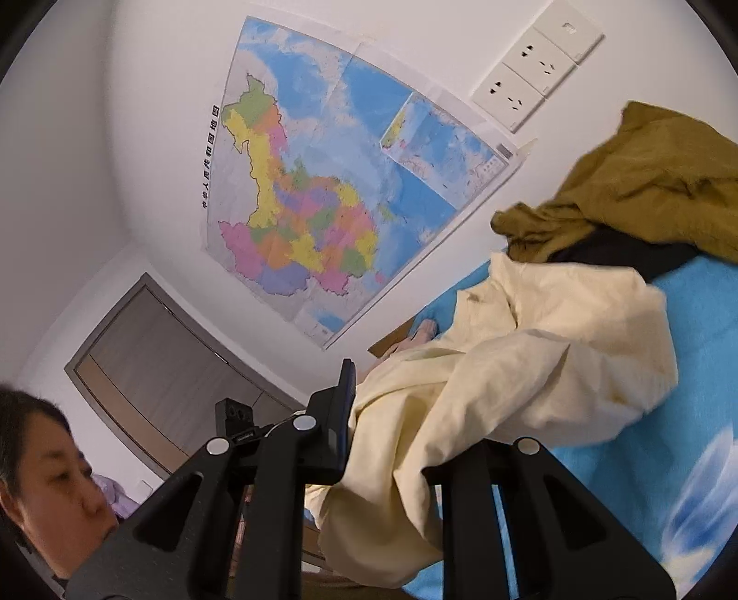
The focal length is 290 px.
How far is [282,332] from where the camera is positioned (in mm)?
1170

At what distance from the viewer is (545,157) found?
0.345m

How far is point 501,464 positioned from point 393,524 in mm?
36

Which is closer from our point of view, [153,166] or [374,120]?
[374,120]

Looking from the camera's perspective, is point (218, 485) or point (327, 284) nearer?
point (218, 485)

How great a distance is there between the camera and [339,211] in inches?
24.19

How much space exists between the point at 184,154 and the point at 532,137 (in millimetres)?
925

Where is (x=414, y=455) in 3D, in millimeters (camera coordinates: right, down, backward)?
(12, 42, -69)

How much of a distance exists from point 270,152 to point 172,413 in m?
1.570

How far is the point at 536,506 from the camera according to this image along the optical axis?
4.4 cm

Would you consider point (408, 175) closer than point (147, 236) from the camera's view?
Yes

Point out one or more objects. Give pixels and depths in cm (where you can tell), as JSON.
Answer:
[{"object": "blue sheet", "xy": [693, 369]}, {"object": "white wall socket panel", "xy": [535, 64]}, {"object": "dark cloth", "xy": [614, 251], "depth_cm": 21.7}, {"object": "olive-green cloth", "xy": [646, 184]}]

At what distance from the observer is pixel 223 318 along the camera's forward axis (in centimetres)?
140.7

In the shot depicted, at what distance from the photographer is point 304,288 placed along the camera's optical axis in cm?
87.9

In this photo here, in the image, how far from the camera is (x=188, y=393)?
142.0cm

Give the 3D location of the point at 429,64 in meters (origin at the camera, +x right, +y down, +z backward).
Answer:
(0.091, -0.359, -0.323)

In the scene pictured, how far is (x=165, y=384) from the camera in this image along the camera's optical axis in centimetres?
136.9

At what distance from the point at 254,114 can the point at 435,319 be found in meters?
0.641
